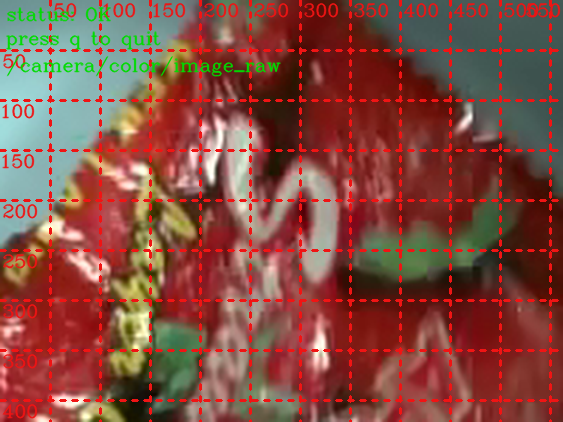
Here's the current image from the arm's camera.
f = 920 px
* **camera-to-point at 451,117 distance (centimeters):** 9.3
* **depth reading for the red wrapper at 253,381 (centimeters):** 8.1
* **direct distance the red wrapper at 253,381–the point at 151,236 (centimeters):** 1.6
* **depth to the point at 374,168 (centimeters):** 8.9
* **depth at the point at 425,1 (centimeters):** 8.9
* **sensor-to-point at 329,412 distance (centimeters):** 8.3
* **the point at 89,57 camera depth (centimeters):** 8.9
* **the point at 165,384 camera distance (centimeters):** 8.0
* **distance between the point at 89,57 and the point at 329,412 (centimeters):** 4.0
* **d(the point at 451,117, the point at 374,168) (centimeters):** 1.0
